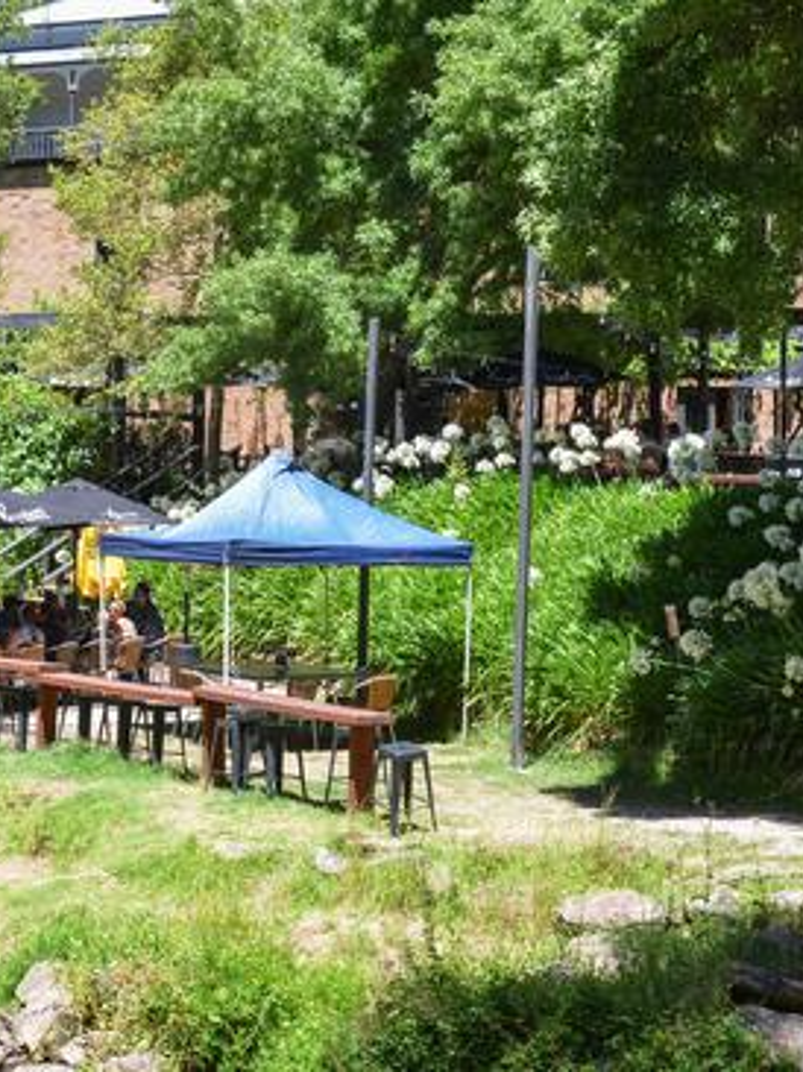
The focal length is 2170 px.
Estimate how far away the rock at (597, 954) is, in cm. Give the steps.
Edges: (565, 960), (623, 960)
True size ≈ 30.0 cm
Size in pixels = 623 − 565 = 58 px
Depth = focal length × true size ÷ size in pixels = 2170 × 30.0 ÷ 58 = 1122.4 cm
